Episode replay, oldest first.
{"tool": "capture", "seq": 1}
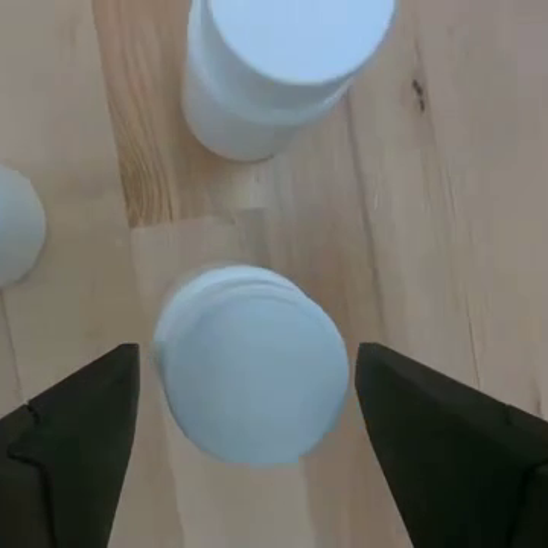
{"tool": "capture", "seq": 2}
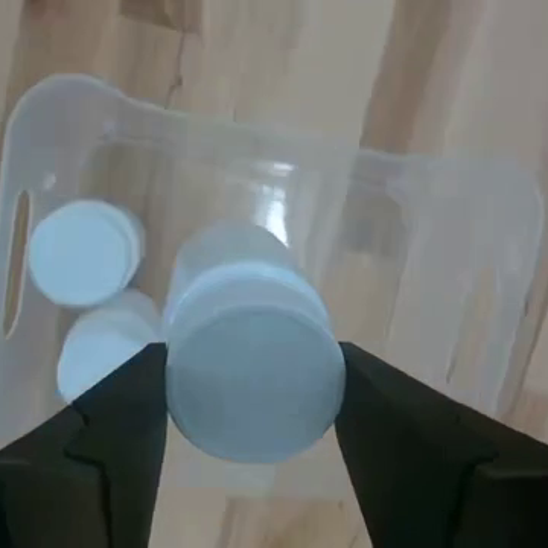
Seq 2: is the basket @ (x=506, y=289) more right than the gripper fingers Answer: yes
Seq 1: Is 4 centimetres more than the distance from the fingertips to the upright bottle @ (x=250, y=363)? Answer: yes
